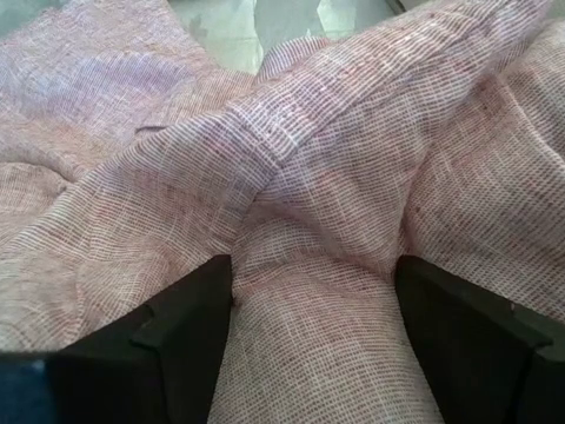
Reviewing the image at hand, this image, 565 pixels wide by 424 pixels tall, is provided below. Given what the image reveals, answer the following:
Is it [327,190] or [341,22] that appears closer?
[327,190]

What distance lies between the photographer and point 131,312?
7.0 cm

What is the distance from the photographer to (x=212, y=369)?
0.083 m

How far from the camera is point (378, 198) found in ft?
0.321

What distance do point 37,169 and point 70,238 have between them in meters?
0.109

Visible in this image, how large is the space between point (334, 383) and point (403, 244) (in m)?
0.041

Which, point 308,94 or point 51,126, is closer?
point 308,94

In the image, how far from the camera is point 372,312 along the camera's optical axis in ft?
0.312

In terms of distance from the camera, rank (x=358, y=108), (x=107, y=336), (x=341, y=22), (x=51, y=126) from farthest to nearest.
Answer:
1. (x=341, y=22)
2. (x=51, y=126)
3. (x=358, y=108)
4. (x=107, y=336)

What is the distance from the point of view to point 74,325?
0.295 ft

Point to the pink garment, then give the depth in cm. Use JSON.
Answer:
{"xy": [318, 330], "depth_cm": 9.0}

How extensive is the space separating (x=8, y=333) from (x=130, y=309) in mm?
26

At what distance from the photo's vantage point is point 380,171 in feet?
0.312

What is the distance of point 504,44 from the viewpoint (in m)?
0.088

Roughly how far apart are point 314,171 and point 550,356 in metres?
0.057

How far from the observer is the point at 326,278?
0.101 m

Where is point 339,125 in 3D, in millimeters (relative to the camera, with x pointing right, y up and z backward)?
(13, 20, -87)

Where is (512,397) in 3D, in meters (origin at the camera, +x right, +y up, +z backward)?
(0.037, -0.030, -0.061)
